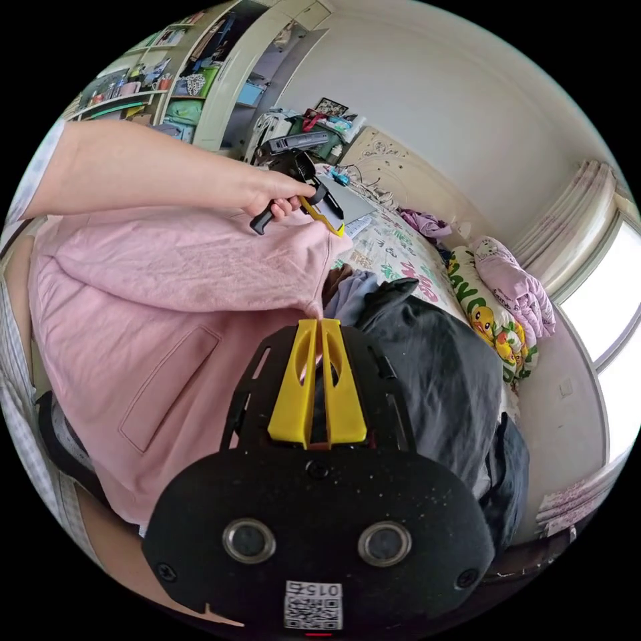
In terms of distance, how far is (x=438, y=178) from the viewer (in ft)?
4.76

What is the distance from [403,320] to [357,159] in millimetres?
2332

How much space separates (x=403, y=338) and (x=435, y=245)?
1955 mm

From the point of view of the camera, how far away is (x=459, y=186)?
1407 millimetres

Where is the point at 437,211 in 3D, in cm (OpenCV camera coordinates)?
(135.5, -127.9, 165.8)

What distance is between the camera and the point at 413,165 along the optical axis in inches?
57.76

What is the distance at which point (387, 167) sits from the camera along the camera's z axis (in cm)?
156.3

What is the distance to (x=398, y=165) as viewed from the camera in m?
1.52

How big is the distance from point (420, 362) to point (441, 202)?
92.70 inches

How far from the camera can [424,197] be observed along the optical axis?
5.333 feet

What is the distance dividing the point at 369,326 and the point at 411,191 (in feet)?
7.47

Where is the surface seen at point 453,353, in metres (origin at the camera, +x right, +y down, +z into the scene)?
(0.184, 0.040, 0.217)

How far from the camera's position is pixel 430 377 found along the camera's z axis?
19.5 cm

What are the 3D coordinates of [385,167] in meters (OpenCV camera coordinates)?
(0.743, -1.733, 1.575)

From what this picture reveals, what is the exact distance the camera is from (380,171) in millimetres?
1609

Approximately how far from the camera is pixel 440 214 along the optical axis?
5.449 feet

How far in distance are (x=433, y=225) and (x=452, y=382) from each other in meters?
1.97

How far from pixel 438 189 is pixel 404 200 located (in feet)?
1.45
